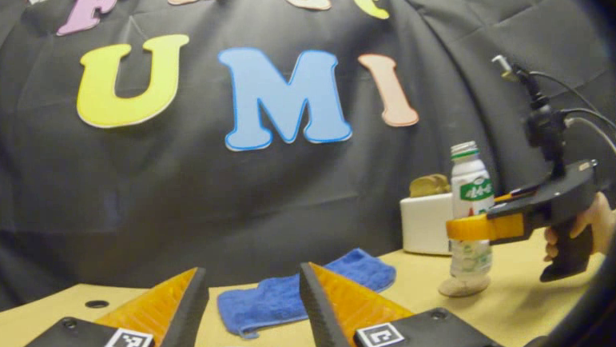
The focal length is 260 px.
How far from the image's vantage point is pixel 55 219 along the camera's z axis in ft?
1.39

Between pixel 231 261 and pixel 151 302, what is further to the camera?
pixel 231 261

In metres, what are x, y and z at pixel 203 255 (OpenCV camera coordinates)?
(-0.246, 0.234, 0.567)

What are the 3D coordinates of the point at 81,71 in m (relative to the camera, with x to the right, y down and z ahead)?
(-0.648, -0.342, 0.477)

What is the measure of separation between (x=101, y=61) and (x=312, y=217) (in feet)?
2.63

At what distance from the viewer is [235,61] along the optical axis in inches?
25.18

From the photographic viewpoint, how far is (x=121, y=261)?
0.50 metres

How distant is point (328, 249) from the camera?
0.66 m

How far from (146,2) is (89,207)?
32.16 inches

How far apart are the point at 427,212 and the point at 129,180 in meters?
0.74

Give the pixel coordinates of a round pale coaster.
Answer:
(463, 287)

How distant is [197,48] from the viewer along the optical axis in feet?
2.03

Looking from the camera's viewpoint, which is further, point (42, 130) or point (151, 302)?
point (42, 130)

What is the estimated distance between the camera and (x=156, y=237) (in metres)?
0.53

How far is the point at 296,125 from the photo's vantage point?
2.198 feet

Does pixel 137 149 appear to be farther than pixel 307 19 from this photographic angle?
No

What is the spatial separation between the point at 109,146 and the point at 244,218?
0.41m

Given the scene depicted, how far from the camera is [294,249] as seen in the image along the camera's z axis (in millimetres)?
636
